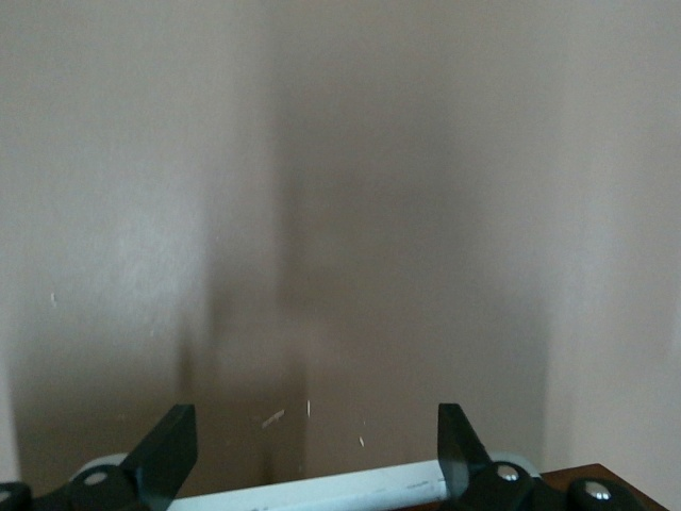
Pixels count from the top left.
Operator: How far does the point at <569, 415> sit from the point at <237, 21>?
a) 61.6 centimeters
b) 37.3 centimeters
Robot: b
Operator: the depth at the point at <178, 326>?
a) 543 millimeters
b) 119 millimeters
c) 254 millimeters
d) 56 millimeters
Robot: c
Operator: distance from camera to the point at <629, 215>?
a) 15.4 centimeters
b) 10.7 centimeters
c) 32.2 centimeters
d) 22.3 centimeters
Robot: c
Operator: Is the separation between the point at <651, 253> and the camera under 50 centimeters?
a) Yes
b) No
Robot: a
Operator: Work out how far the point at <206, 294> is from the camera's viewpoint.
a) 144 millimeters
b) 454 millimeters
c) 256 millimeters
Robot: c
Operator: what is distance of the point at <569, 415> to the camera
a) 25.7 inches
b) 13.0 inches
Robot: b
